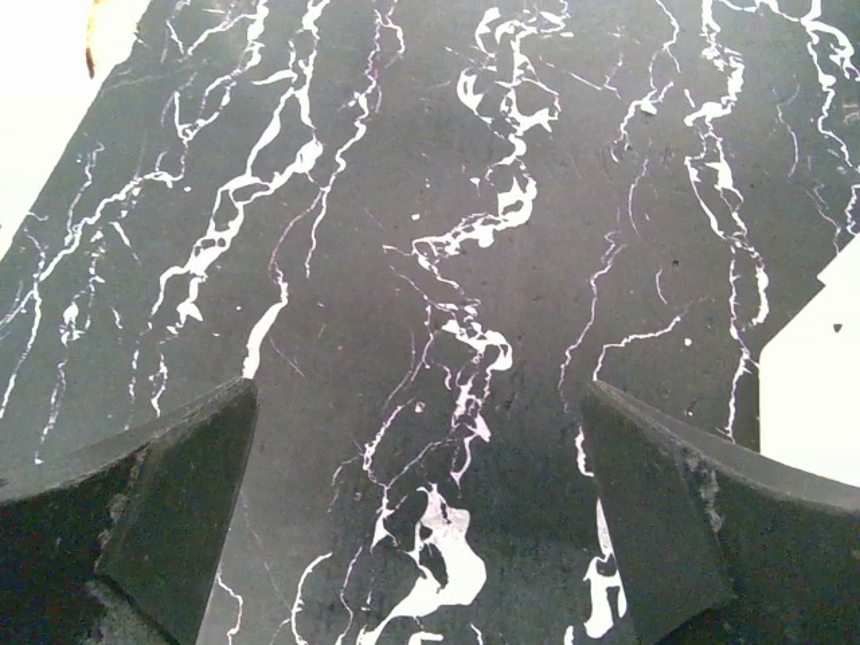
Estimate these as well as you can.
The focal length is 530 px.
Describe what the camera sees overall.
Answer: A dark, marble-patterned surface with jagged white veins fills most of the view, and nothing is sitting on it in the middle. Two dark gripper fingers come in from the lower left and lower right. Bright white areas show past the surface at the upper left and on the right.
What lateral offset separates the point at (x=820, y=376) from the gripper's fingertips?
Answer: Right 13.8 cm.
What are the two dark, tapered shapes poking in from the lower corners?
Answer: the gripper's fingers
How much further along its pointing direction must the tool tip go to reach the level of the point at (x=820, y=376)?
Answer: 2.2 cm.
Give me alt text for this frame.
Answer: Wrist-camera view of a bare black surface with white marble-like veins, with two gripper fingers at the lower edges.
